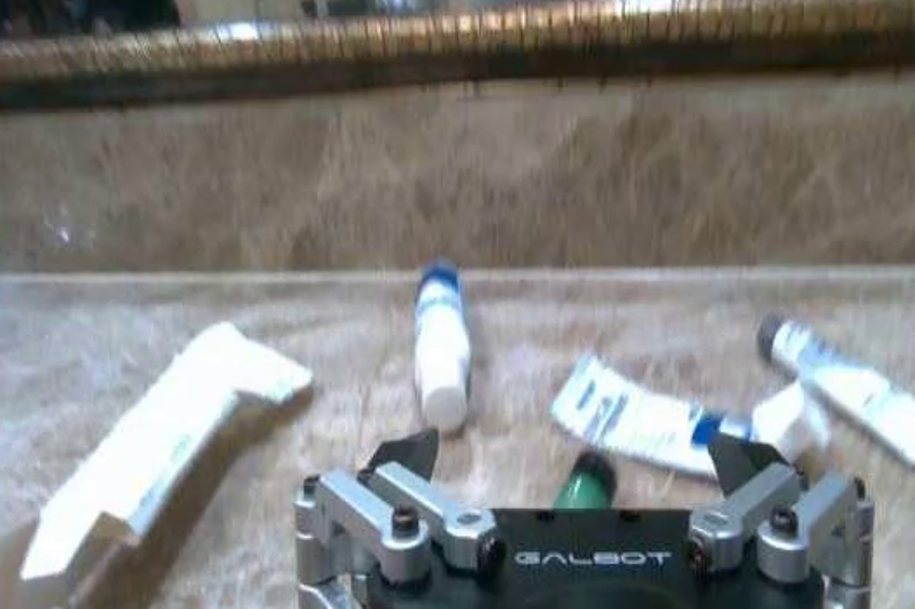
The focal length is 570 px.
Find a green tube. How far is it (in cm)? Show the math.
Pixel: (585, 483)
Edge pixels: (567, 475), (613, 499)
Apparent size = √((613 − 567)² + (499 − 475)²) = 52 px
True size ≈ 2.4 cm
Depth = focal length × true size ÷ apparent size = 570 × 2.4 ÷ 52 = 26.3 cm
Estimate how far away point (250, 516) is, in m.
0.304
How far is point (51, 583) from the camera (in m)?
0.233
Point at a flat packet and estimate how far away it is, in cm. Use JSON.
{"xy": [150, 443], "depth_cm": 27.8}
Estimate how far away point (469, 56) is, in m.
0.478
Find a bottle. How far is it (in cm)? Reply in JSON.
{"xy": [441, 349], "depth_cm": 35.9}
